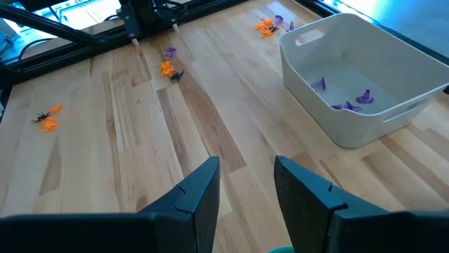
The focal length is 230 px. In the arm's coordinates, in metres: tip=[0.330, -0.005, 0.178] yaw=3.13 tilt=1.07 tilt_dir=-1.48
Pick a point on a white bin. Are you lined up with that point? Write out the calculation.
White bin: at (362, 59)
Where the gripper would land, going straight down: (268, 251)
Gap right in the image ≈ 0.187 m
Gap up in the image ≈ 0.272 m
Image right, in the arm's axes = (cos(yaw), sin(yaw)) = (cos(3.13), sin(3.13)) = (-1.000, 0.012)
Image up, in the arm's axes = (-sin(yaw), cos(yaw)) = (-0.012, -1.000)
Move = gap right · image right + gap up · image up = 0.187 · (-1.000, 0.012) + 0.272 · (-0.012, -1.000) = (-0.190, -0.270) m
New position = tip + move = (0.330, -0.005) + (-0.190, -0.270) = (0.140, -0.275) m
Length of the move = √((-0.190)² + (-0.270)²) = 0.330 m
Lined up (within 0.02 m)? 0.330 ≥ 0.02, so no
